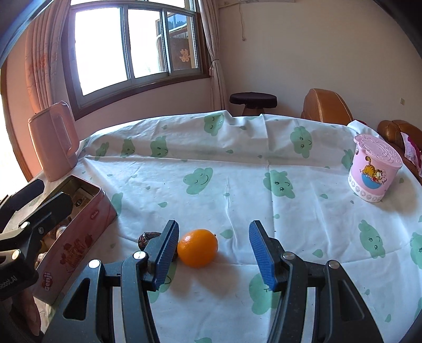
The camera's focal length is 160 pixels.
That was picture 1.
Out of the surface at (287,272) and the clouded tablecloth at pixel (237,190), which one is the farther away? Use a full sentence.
Seen from the camera, of the surface at (287,272) and the clouded tablecloth at pixel (237,190) the further one is the clouded tablecloth at pixel (237,190).
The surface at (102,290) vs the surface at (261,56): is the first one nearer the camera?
yes
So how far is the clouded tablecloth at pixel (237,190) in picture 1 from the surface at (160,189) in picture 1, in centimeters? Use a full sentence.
From the clouded tablecloth at pixel (237,190) in picture 1 to the surface at (160,189) in picture 1 it is 11.9 centimetres.
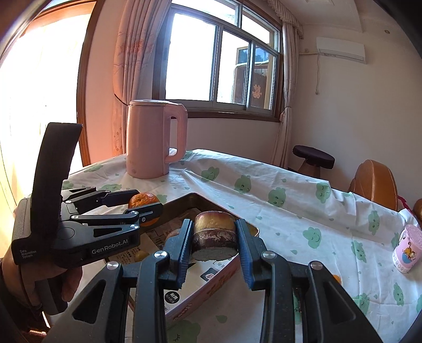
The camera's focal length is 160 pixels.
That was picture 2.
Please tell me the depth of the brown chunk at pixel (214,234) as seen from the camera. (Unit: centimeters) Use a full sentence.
Looking through the camera, the brown chunk at pixel (214,234) is about 9.8 centimetres away.
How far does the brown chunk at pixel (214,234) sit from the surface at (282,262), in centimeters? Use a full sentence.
The surface at (282,262) and the brown chunk at pixel (214,234) are 4.6 centimetres apart.
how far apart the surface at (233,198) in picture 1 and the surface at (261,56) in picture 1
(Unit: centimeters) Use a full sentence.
Measured in 3D, the distance from the surface at (233,198) in picture 1 to the surface at (261,56) in picture 1 is 237.1 centimetres.
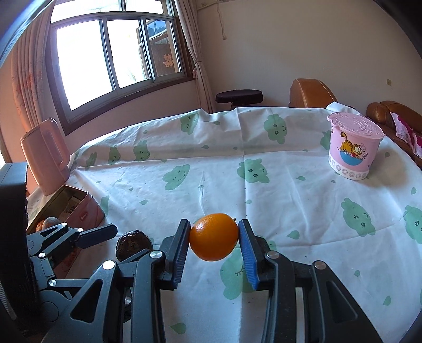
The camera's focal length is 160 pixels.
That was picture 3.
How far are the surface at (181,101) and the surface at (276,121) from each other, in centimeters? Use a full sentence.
The real-world distance between the surface at (181,101) and the surface at (276,121) is approximately 187.6 centimetres.
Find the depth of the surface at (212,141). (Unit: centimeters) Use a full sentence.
In this image, the depth of the surface at (212,141) is roughly 29.6 centimetres.
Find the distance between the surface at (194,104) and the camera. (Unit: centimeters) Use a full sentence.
Seen from the camera, the surface at (194,104) lies at a depth of 209.4 centimetres.
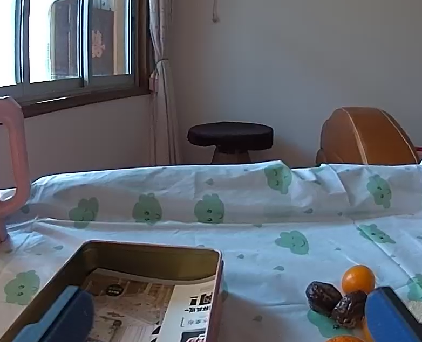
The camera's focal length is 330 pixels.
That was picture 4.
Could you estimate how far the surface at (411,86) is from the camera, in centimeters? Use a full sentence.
Measured from the camera, the surface at (411,86) is 223.0 centimetres away.
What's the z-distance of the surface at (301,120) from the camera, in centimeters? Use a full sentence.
The estimated depth of the surface at (301,120) from the camera is 254.2 centimetres.
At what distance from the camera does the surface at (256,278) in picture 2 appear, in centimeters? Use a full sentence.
The distance from the camera to the surface at (256,278) in picture 2 is 6.1 centimetres.
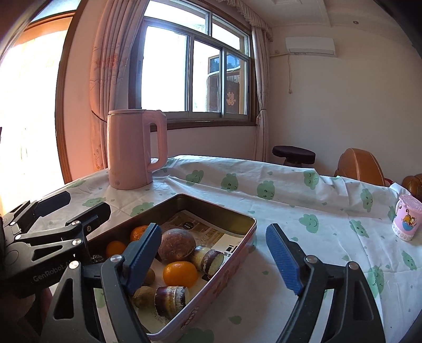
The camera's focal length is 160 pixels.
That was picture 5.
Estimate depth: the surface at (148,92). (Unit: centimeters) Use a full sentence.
Looking through the camera, the surface at (148,92) is about 110.2 centimetres away.
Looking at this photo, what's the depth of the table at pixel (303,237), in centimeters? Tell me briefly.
The depth of the table at pixel (303,237) is 23.5 centimetres.
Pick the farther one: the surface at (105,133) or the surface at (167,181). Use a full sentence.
From the camera's viewpoint, the farther of the surface at (105,133) and the surface at (167,181) is the surface at (105,133).
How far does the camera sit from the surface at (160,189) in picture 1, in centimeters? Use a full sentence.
Seen from the camera, the surface at (160,189) in picture 1 lies at a depth of 24.3 centimetres.
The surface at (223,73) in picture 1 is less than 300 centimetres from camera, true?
yes
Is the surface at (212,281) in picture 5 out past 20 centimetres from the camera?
no
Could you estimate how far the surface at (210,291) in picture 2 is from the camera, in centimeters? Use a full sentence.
By my estimate, the surface at (210,291) in picture 2 is 15.7 centimetres from the camera.
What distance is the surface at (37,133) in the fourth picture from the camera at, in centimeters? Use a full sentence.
The camera sees the surface at (37,133) in the fourth picture at a depth of 137.6 centimetres.
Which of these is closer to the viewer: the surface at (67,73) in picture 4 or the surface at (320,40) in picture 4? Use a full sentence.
Checking the surface at (67,73) in picture 4 against the surface at (320,40) in picture 4, the one with less depth is the surface at (67,73) in picture 4.
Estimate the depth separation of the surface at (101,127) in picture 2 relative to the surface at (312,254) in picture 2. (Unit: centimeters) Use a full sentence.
The extra depth of the surface at (101,127) in picture 2 over the surface at (312,254) in picture 2 is 60.4 centimetres.
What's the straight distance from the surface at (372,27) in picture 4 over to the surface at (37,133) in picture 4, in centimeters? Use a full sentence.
A string stretched from the surface at (372,27) in picture 4 to the surface at (37,133) in picture 4 would measure 241.3 centimetres.
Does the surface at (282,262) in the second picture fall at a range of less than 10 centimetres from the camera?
yes
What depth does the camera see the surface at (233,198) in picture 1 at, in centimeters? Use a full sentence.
The camera sees the surface at (233,198) in picture 1 at a depth of 21.4 centimetres.
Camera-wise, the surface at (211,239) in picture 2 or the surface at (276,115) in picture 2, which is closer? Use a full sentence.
Looking at the surface at (211,239) in picture 2 and the surface at (276,115) in picture 2, what sits nearer the lens is the surface at (211,239) in picture 2.
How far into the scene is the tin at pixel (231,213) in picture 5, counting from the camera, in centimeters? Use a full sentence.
The picture puts the tin at pixel (231,213) in picture 5 at a depth of 24.2 centimetres.
